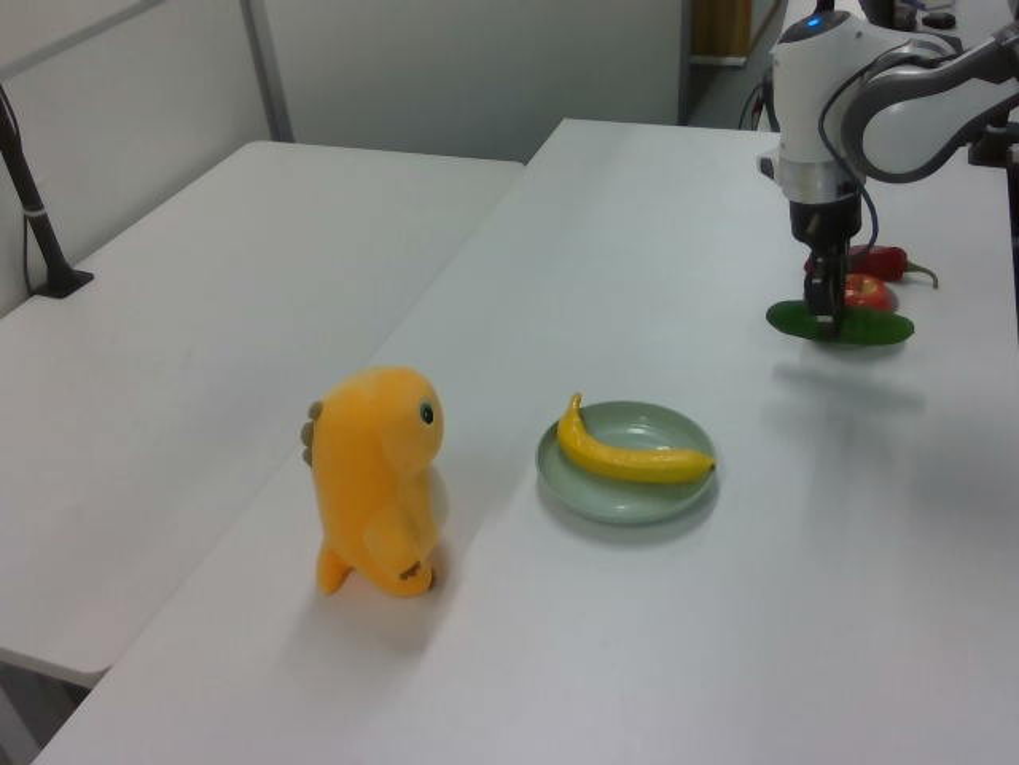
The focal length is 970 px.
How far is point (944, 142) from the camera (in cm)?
87.0
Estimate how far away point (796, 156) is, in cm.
101.4
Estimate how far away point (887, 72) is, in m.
0.902
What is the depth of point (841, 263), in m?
1.089
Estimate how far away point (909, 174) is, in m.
0.897
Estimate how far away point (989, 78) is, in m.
0.834
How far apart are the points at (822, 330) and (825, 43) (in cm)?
33.7
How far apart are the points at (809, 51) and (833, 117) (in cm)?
7.1
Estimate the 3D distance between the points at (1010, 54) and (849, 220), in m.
0.257
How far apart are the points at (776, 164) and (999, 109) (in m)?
0.256
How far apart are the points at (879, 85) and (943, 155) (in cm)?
8.6
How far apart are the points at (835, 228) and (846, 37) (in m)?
0.203
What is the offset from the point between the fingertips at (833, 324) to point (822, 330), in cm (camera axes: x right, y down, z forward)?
-2.3, 0.9, -2.9
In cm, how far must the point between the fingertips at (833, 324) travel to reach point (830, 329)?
3.8
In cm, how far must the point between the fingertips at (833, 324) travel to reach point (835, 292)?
7.1
